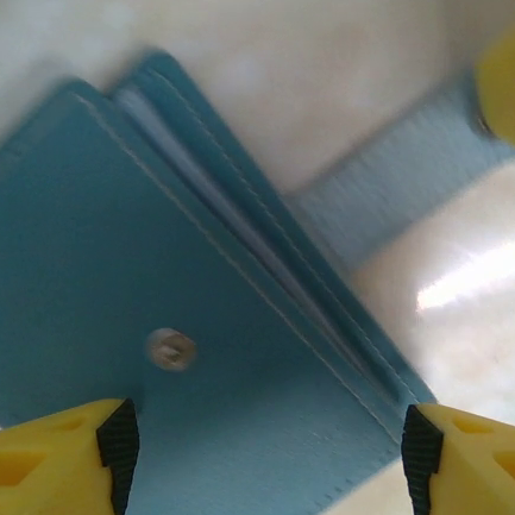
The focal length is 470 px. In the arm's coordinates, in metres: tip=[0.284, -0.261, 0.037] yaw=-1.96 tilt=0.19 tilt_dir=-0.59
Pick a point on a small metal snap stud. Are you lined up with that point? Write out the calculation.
Small metal snap stud: pixel (170, 347)
Where the gripper would land: (269, 404)
Error right in the image ≈ -0.021 m
Error up in the image ≈ 0.013 m
Image right, in the arm's axes = (cos(yaw), sin(yaw)) = (cos(-1.96), sin(-1.96)) = (-0.379, -0.925)
Image up, in the arm's axes = (-sin(yaw), cos(yaw)) = (0.925, -0.379)
Move = error right · image right + error up · image up = -0.021 · (-0.379, -0.925) + 0.013 · (0.925, -0.379) = (0.020, 0.014) m
Target = tip + move = (0.284, -0.261) + (0.020, 0.014) = (0.304, -0.247) m
Length of the move = √(0.020² + 0.014²) = 0.024 m
Lined up (within 0.02 m)? 0.024 ≥ 0.02, so no
